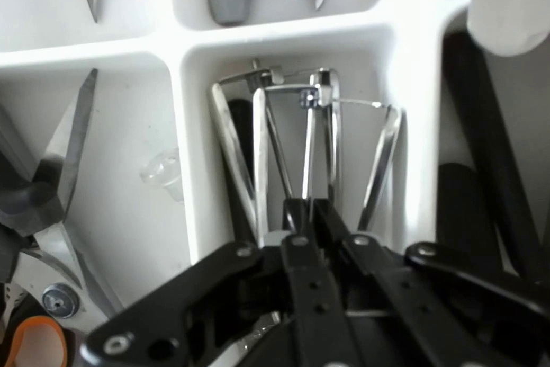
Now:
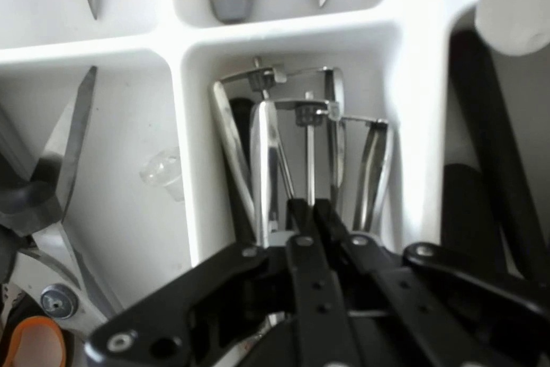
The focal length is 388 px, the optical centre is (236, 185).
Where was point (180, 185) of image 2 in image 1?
[179, 185]
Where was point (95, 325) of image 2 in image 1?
[96, 324]
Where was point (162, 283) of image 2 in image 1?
[160, 283]
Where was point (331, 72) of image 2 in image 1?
[327, 73]
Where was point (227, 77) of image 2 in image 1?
[225, 78]
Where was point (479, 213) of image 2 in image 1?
[474, 212]
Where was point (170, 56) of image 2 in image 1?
[169, 58]
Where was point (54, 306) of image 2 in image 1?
[56, 305]
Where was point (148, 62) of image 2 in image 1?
[148, 64]
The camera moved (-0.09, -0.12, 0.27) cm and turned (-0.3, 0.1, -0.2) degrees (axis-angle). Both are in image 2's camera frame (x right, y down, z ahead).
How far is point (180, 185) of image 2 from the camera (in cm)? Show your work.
In image 1: (179, 185)
Lens distortion: small
Corrected for the turn = (179, 185) rotated by (0.3, -0.1, 0.2) degrees = (178, 183)
Disparity in x = 178 − 180 = -2 px, too small to triangulate
Depth ≈ 19.5 cm
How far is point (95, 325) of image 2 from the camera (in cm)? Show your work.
In image 1: (96, 324)
Lens distortion: small
Corrected for the turn = (96, 324) rotated by (0.3, -0.1, 0.2) degrees = (95, 321)
Disparity in y = 321 − 325 = -4 px, too small to triangulate
Depth ≈ 19.4 cm
